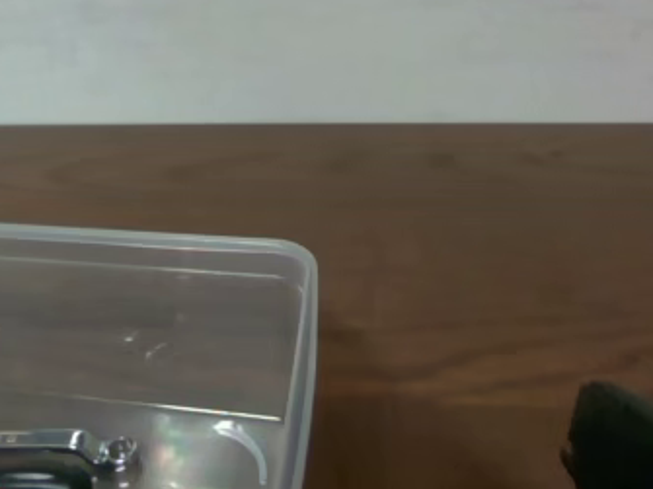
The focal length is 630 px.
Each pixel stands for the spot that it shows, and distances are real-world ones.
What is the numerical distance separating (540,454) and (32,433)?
0.775 feet

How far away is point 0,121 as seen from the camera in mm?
614

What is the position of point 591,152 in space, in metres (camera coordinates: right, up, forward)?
(0.226, 0.080, 0.563)

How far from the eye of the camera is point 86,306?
0.291 meters

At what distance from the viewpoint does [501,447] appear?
0.307 meters

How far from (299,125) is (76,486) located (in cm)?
42.4

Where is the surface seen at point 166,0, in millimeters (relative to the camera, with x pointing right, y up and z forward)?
(-145, 221, 548)

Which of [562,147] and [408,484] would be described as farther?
[562,147]

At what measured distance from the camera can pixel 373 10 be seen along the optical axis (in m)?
0.555

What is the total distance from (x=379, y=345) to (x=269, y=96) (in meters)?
0.322

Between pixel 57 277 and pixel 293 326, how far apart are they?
0.363 feet

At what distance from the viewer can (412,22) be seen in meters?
0.562

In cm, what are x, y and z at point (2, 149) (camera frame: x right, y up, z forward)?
(-30.9, 9.1, 57.0)

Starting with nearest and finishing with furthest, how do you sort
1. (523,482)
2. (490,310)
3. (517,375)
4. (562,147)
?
(523,482) < (517,375) < (490,310) < (562,147)

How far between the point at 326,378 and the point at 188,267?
10.9 cm

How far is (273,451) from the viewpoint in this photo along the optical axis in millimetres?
300

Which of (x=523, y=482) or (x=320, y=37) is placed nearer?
(x=523, y=482)

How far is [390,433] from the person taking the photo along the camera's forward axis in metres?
0.312

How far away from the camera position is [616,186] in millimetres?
513

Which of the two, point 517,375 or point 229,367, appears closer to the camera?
point 229,367

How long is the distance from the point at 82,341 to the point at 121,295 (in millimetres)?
43

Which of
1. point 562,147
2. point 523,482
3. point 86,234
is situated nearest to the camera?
point 86,234

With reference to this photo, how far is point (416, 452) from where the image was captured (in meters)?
0.303
